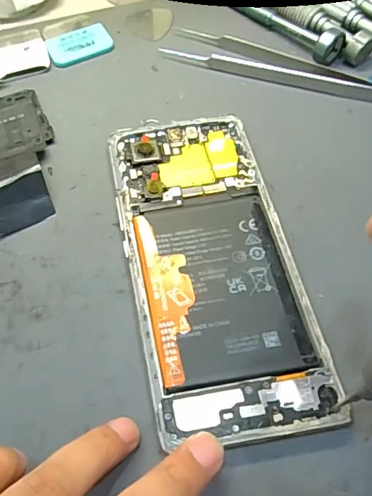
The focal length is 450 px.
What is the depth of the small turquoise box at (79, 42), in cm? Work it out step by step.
Edges: (49, 56), (110, 35)
Real size across the line of sight ≈ 4.1 cm
Size in the image = sqrt((110 - 49)^2 + (56 - 35)^2) = 65 px
Distance from the camera = focal length * real size / size in the image = 450 * 4.1 / 65 = 28.4 cm
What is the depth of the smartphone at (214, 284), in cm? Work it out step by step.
Edges: (201, 117), (262, 440)
Real size across the line of sight ≈ 14.8 cm
Size in the image = sqrt((262 - 201)^2 + (440 - 117)^2) = 329 px
Distance from the camera = focal length * real size / size in the image = 450 * 14.8 / 329 = 20.2 cm
